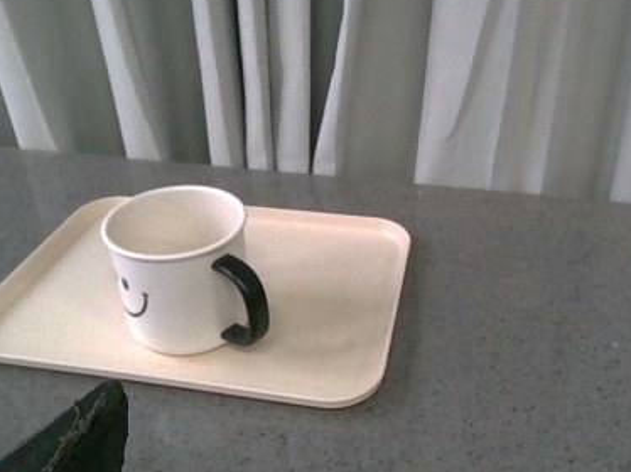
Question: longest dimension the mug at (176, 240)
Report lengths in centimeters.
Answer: 12.3 cm

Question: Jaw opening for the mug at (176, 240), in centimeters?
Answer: 8.6 cm

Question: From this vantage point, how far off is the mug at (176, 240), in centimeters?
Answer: 49.8 cm

